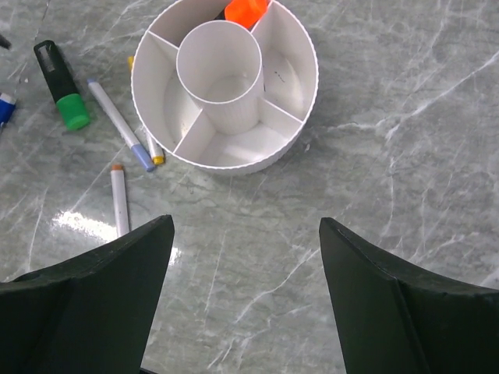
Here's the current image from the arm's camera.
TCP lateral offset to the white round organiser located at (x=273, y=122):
2.0 cm right.
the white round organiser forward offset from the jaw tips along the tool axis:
13.9 cm.
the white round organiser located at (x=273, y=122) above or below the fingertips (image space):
Above.
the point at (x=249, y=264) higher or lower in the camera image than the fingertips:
Lower.
